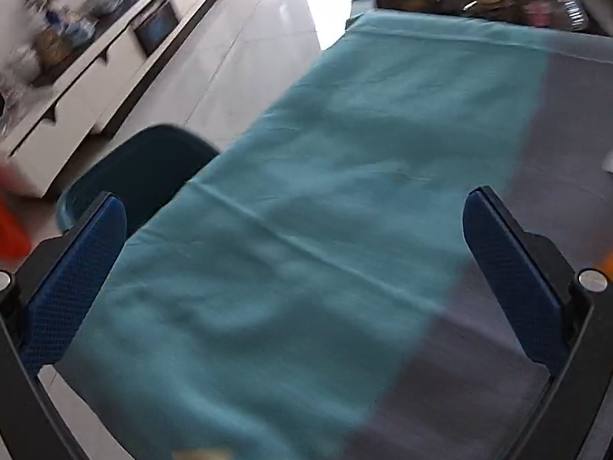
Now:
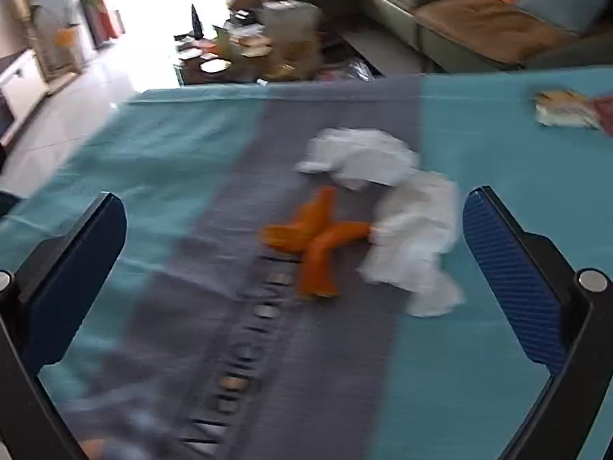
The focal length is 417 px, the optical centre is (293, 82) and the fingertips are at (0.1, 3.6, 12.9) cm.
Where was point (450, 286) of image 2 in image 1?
out of view
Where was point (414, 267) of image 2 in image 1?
out of view
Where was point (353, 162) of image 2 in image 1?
out of view
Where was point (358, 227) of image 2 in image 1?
out of view
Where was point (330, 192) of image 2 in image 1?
out of view
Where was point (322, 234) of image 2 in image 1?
out of view
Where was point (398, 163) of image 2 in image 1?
out of view
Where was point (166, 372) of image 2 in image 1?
out of view
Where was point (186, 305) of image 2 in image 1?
[473, 371]
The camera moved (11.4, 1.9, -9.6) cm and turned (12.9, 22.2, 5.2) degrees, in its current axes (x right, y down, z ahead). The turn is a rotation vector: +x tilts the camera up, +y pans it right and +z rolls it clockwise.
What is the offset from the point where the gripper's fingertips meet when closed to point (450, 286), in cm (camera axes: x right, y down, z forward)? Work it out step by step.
Match in image 1: out of view, so can't triangulate
Depth by eye ≈ 20.0 cm
Right of the camera ≈ 8.8 cm
Down from the camera ≈ 11.4 cm
Offset = (right, down, depth) − fingertips = (8.8, 11.4, 20.0) − (0.1, 3.6, 12.9) = (8.7, 7.8, 7.1) cm
Between the fingers? no
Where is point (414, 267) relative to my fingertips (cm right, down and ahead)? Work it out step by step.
Match in image 1: out of view, so can't triangulate
Depth by eye ≈ 20.2 cm
Right of the camera ≈ 6.6 cm
Down from the camera ≈ 9.9 cm
Offset = (right, down, depth) − fingertips = (6.6, 9.9, 20.2) − (0.1, 3.6, 12.9) = (6.5, 6.3, 7.3) cm
Between the fingers? no
